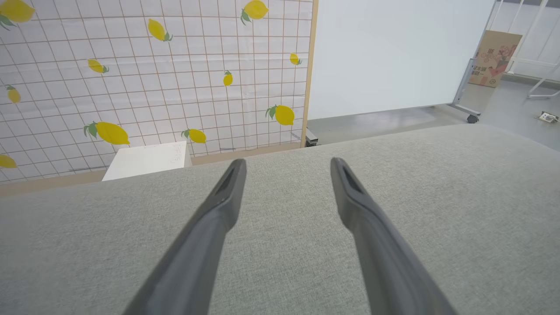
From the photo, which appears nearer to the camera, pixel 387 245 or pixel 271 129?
pixel 387 245

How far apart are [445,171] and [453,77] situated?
132.3 cm

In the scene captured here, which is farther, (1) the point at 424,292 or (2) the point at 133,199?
(2) the point at 133,199

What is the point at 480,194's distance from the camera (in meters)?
0.253

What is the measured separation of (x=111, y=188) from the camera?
0.857ft

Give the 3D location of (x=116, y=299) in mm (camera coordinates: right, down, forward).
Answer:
(-120, 111, 148)

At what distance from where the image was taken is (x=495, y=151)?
1.153ft

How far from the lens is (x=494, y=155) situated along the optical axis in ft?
1.107

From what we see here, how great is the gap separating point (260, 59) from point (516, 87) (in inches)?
108.30

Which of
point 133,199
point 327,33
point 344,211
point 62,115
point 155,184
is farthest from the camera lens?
point 327,33

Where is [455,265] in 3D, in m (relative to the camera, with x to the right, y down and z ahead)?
(0.151, 0.101, 0.175)

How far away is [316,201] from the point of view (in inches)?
9.34

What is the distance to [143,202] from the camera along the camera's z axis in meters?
0.237

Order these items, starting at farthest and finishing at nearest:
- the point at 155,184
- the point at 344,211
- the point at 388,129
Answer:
the point at 388,129, the point at 155,184, the point at 344,211

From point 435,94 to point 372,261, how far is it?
155.8 centimetres

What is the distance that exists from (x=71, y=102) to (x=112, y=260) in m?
0.657

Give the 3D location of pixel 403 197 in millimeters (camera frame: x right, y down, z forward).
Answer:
(145, 57, 246)

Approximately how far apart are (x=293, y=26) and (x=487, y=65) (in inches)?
88.31

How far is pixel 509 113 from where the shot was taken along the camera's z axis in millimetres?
1433

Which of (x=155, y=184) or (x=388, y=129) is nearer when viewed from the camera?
(x=155, y=184)

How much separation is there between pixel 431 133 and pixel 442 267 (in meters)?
0.318

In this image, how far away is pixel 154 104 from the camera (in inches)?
26.09

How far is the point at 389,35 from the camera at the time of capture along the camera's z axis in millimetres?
975
